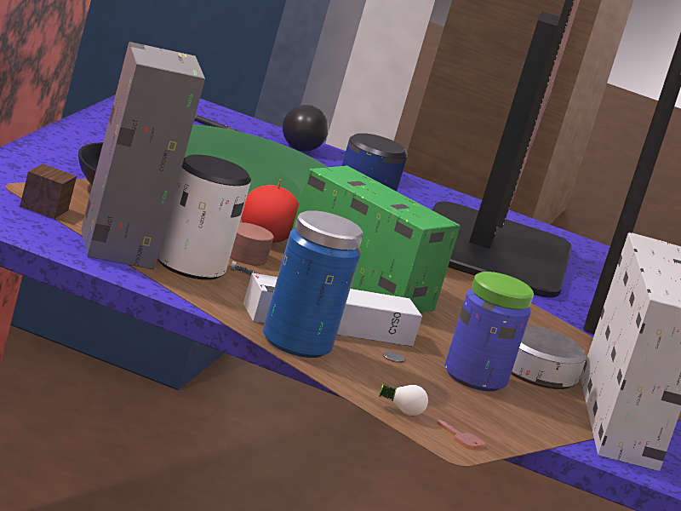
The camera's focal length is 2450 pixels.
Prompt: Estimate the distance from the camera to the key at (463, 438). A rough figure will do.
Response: The camera is 2.3m from the key at (463, 438).

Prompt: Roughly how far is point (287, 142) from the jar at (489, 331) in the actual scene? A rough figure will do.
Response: It comes to 0.7m.

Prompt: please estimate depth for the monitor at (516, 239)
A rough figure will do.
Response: Around 2.9m.

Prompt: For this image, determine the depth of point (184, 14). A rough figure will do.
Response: It's roughly 3.9m from the lens.

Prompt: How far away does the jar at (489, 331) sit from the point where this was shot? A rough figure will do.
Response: Roughly 2.4m from the viewpoint.

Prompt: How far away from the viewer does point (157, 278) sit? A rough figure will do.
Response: Around 2.5m.

